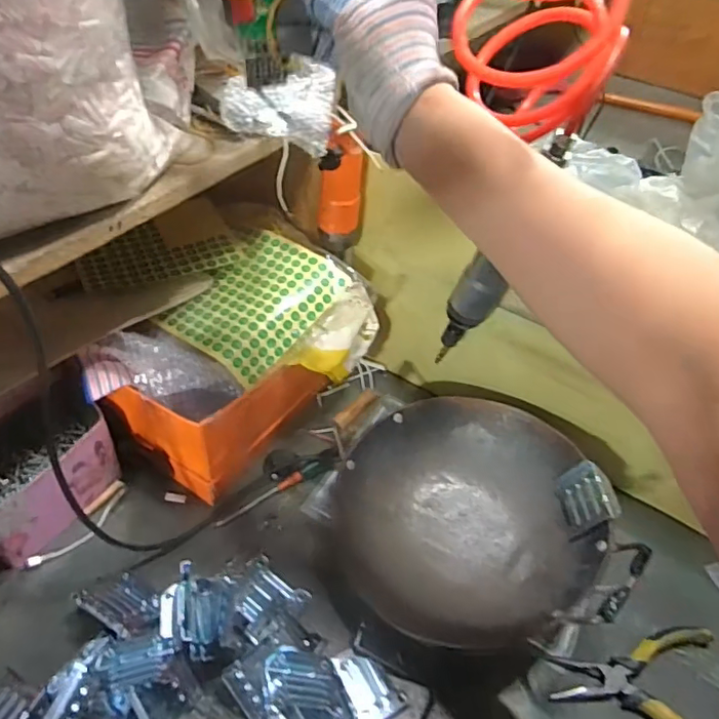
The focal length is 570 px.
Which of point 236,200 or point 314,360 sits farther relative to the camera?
point 236,200

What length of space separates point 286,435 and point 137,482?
0.531ft

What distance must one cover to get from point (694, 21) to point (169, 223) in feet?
4.79

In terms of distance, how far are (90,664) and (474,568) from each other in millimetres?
335

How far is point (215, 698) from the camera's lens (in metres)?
0.46

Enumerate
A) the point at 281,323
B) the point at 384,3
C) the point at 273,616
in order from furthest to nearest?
the point at 281,323 → the point at 273,616 → the point at 384,3

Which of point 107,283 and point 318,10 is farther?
point 107,283

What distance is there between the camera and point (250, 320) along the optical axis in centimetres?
53.6

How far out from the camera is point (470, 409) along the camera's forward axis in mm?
622

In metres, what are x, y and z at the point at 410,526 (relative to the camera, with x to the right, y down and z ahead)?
(0.049, 0.165, 0.578)

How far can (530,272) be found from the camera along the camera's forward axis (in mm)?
307

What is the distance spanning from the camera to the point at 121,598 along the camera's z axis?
487 millimetres

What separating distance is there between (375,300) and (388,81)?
1.178 ft

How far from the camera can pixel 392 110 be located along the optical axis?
1.015 ft

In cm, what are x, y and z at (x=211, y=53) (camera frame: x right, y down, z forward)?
(-11.9, -24.4, 44.6)

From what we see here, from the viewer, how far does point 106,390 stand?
0.51m

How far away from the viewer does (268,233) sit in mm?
594

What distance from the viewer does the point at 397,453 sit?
0.60 metres

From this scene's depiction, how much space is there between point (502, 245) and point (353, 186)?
276 mm

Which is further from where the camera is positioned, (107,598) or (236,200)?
(236,200)

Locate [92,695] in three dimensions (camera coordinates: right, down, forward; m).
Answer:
(-0.201, 0.252, 0.430)

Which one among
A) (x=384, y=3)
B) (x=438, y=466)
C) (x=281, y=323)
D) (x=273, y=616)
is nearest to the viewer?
(x=384, y=3)

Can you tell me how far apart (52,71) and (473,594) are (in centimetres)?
49.6
